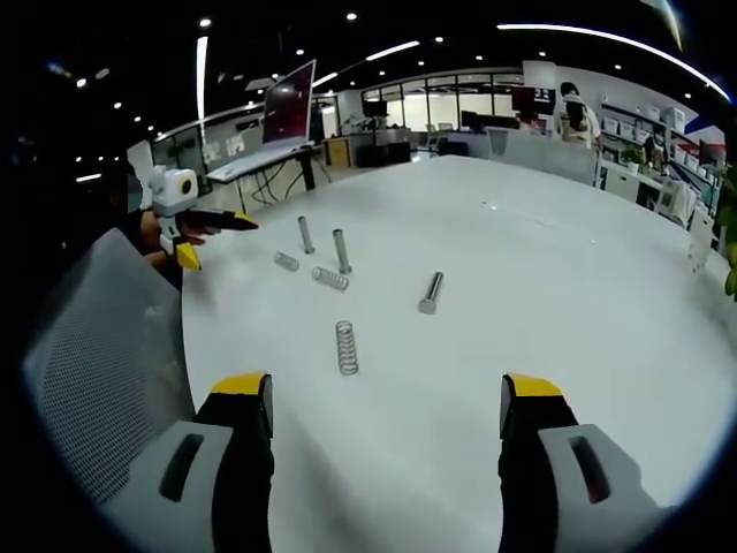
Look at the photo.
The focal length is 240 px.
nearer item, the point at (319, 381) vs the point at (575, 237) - the point at (319, 381)
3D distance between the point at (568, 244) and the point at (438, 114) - 5.838 m
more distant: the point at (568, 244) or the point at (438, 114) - the point at (438, 114)
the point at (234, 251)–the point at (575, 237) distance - 0.661 m
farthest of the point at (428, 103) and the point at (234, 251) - the point at (428, 103)
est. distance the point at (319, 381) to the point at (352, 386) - 0.029 m
